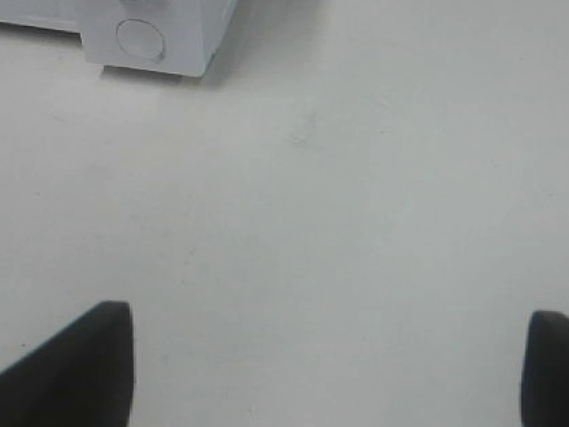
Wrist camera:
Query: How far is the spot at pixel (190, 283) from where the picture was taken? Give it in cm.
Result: Depth: 42.7 centimeters.
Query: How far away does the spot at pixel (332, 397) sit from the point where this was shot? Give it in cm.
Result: Roughly 37.9 centimeters.
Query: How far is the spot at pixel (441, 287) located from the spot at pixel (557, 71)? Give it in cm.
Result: The distance is about 25.7 centimeters.
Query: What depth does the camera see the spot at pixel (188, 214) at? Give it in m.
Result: That's 0.461 meters.
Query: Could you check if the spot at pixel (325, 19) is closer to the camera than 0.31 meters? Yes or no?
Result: No.
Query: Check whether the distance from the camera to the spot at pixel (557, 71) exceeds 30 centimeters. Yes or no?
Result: Yes.
